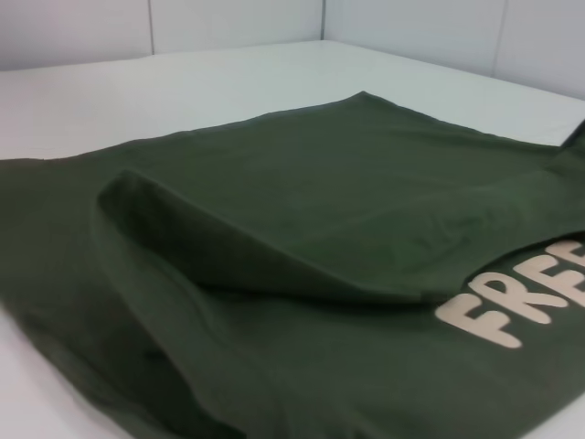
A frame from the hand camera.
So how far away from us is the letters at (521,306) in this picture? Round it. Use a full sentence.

Judging by eye, the letters at (521,306) are 32 centimeters from the camera.

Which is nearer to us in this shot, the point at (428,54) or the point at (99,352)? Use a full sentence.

For the point at (428,54) versus the point at (99,352), closer to the camera is the point at (99,352).

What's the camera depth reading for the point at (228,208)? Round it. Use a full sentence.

From where the picture was taken, the point at (228,208) is about 42 centimeters away.

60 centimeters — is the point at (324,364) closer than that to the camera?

Yes.

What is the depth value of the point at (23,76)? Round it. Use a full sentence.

The point at (23,76) appears at a camera distance of 76 centimeters.

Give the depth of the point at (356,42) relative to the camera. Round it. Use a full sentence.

The camera sees the point at (356,42) at a depth of 110 centimeters.

